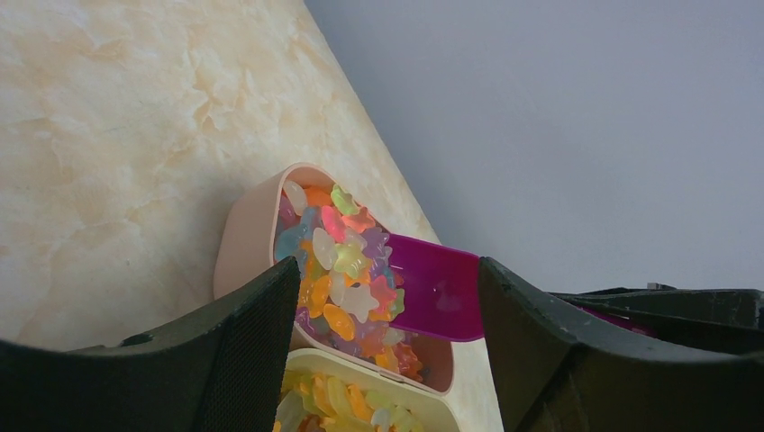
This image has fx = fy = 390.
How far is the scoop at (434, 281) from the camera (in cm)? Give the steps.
Actual size ≈ 6.0 cm
Opposite edges: (433, 243), (437, 336)
Size in the image = √((437 - 433)² + (336 - 243)²) = 93 px
Distance from the camera = focal length × actual size / size in the image = 390 × 6.0 / 93 = 25.2 cm
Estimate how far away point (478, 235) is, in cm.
56.9
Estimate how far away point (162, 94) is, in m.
0.20
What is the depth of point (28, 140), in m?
0.14
